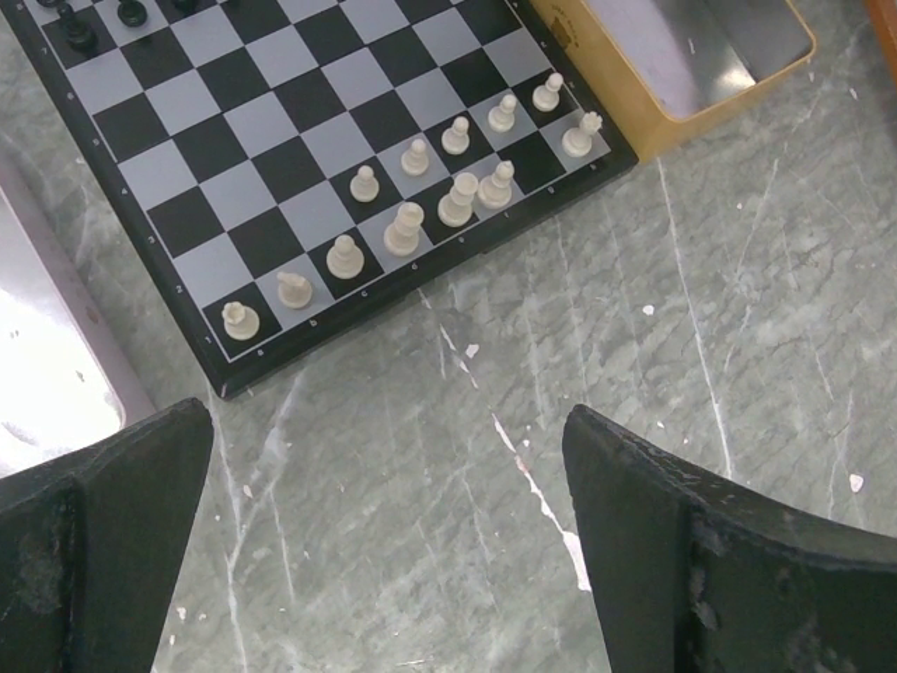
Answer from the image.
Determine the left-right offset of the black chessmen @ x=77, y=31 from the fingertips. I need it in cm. Left 18.5 cm.
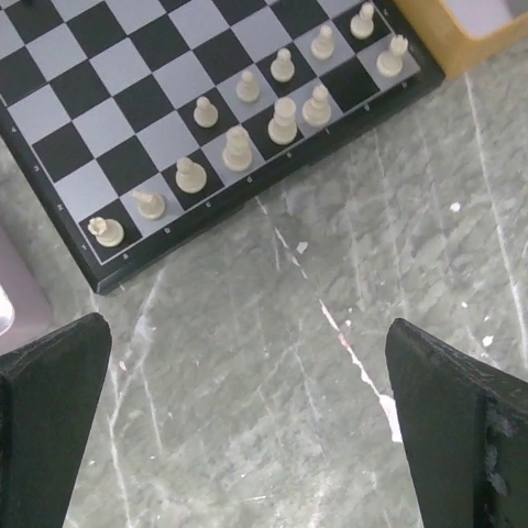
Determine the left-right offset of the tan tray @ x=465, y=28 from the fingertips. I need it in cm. Right 14.4 cm.
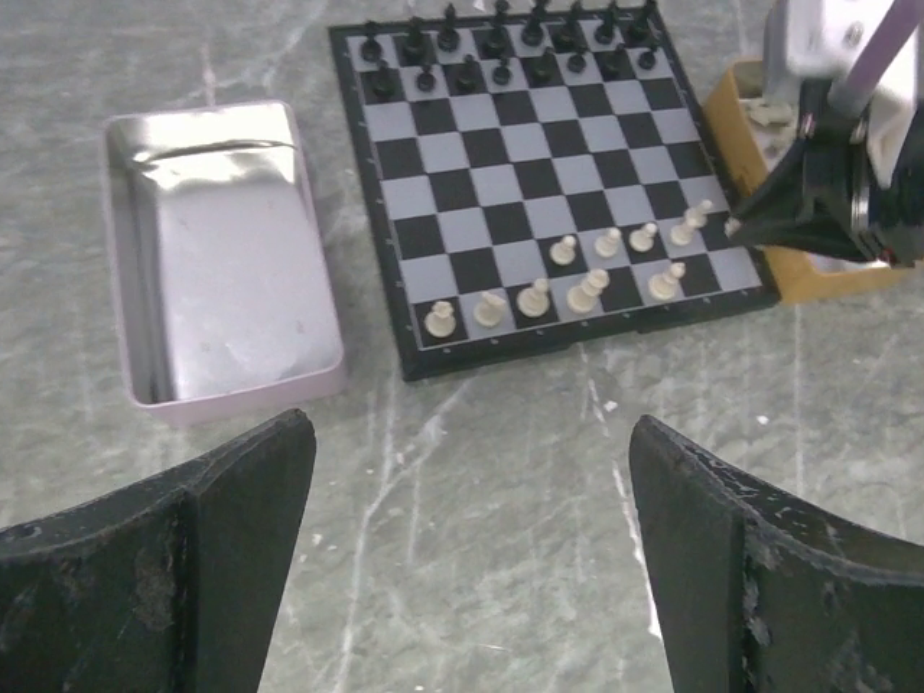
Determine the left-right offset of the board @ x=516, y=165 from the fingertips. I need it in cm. Right 1.8 cm.
